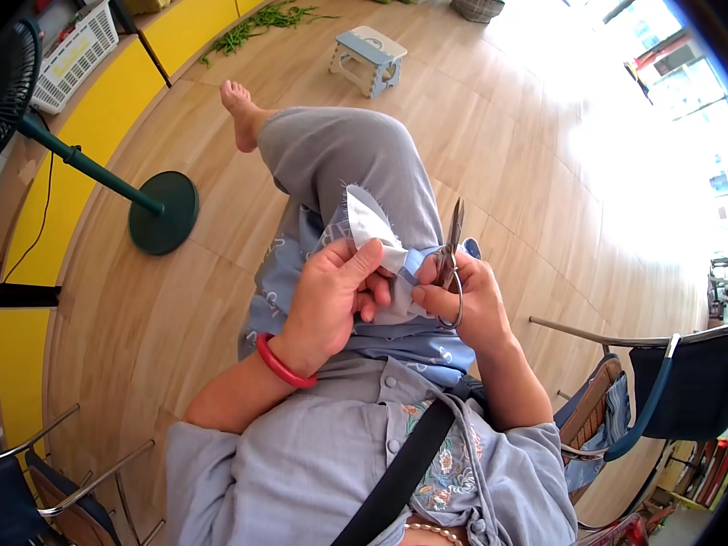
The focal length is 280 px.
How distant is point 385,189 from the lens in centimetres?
28.1

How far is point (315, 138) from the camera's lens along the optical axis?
29.4 centimetres

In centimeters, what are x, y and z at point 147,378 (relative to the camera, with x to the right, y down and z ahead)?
(-76.9, 36.7, 71.7)

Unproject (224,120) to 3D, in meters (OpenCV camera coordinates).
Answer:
(-0.491, -0.562, 0.800)

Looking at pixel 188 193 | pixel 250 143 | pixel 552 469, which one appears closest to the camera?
pixel 552 469

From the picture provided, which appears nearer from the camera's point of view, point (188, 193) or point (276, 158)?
point (276, 158)

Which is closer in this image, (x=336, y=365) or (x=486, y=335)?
(x=486, y=335)

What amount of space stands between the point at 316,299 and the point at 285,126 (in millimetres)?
258

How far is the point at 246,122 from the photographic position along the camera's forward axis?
48.1 centimetres

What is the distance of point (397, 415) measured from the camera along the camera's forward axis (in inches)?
9.10

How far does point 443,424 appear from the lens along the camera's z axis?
0.748ft

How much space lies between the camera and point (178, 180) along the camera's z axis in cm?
78.6

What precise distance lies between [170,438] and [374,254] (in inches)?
12.39

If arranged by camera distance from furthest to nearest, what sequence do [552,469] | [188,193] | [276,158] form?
[188,193]
[276,158]
[552,469]

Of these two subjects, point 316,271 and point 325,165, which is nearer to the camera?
point 316,271

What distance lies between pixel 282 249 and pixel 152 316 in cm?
74.6

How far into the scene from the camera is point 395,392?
0.273m

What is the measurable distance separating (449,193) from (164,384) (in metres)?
1.250

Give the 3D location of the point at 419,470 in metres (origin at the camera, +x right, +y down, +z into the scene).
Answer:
(0.048, 0.159, 0.181)

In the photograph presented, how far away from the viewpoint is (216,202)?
819mm

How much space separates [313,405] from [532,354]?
3.578 ft

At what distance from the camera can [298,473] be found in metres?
0.173

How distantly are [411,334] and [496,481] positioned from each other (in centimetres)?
19.2
